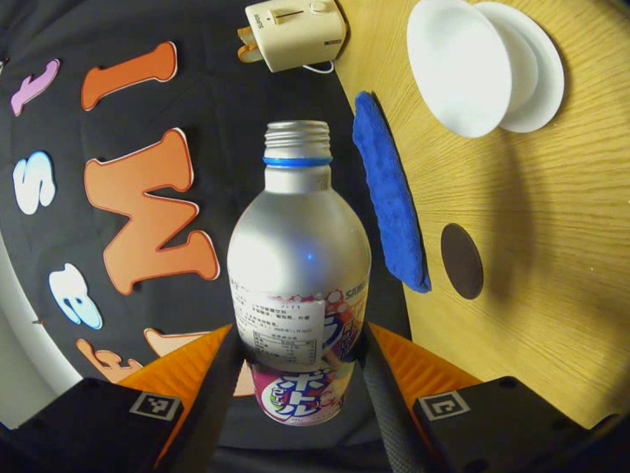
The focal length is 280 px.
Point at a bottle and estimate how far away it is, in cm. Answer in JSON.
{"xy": [298, 256], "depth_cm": 9.6}
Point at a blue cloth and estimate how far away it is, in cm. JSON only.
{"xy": [398, 223], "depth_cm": 41.6}
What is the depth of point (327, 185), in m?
0.109
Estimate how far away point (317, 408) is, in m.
0.118
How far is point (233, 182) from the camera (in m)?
0.568
